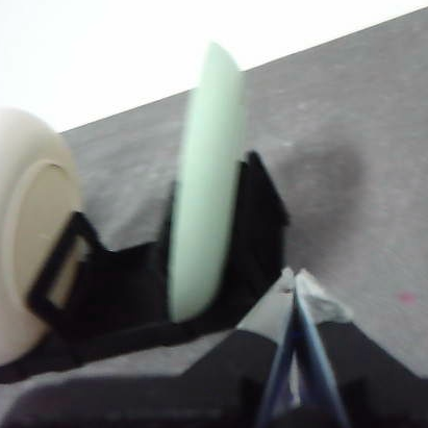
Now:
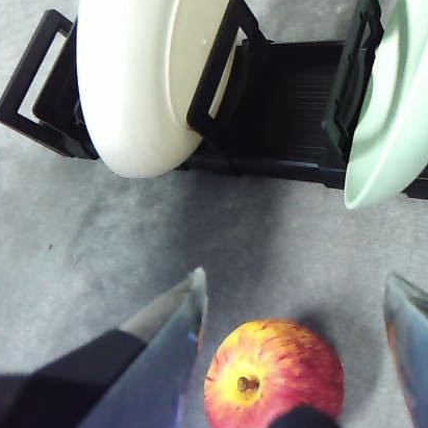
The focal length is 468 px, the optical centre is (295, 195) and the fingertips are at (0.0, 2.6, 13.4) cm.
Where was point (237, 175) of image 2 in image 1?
[79, 366]
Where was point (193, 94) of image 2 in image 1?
[31, 277]
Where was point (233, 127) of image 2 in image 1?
[78, 320]
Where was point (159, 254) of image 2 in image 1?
out of view
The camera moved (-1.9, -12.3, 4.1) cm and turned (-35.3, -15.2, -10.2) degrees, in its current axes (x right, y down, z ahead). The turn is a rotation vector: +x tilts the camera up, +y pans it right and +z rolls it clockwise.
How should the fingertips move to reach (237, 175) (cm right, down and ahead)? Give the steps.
Match in image 1: (79, 366)
Lens distortion: small
With the camera's turn undone = (79, 366) rotated by (35.3, 15.2, 10.2) degrees = (221, 39)
Shift in y = 39 − 175 = -136 px
Pixels from centre = 39 − 195 = -156 px
Depth = (focal length × move down − pixels from centre × move ahead) ÷ shift = (468 × (-12.3) − (-156) × 4.1) ÷ (-136) = (-5756.4 − (-639.6)) ÷ (-136) = -5116.8 ÷ (-136) = 37.6 cm
Right of the camera = (x − centre x) × depth ÷ focal length = (237 − 295) × 37.6 ÷ 468 = -4.7 cm
Down from the camera = (y − centre y) × depth ÷ focal length = (175 − 195) × 37.6 ÷ 468 = -1.6 cm
From the fingertips = (right, down, depth) − fingertips = (-4.7, -1.6, 37.6) − (0.0, 2.6, 13.4) = (-4.7, -4.2, 24.2) cm
Between the fingers? no
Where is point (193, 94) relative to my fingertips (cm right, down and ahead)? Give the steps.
Match in image 1: (31, 277)
Lens distortion: small
With the camera's turn undone = (31, 277) rotated by (35.3, 15.2, 10.2) degrees = (175, -59)
Shift in y = -59 − 94 = -153 px
Pixels from centre = -59 − 195 = -254 px
Depth = (focal length × move down − pixels from centre × move ahead) ÷ shift = (468 × (-12.3) − (-254) × 4.1) ÷ (-153) = (-5756.4 − (-1041.4)) ÷ (-153) = -4715 ÷ (-153) = 30.8 cm
Right of the camera = (x − centre x) × depth ÷ focal length = (193 − 295) × 30.8 ÷ 468 = -6.7 cm
Down from the camera = (y − centre y) × depth ÷ focal length = (94 − 195) × 30.8 ÷ 468 = -6.6 cm
From the fingertips = (right, down, depth) − fingertips = (-6.7, -6.6, 30.8) − (0.0, 2.6, 13.4) = (-6.7, -9.2, 17.4) cm
Between the fingers? no
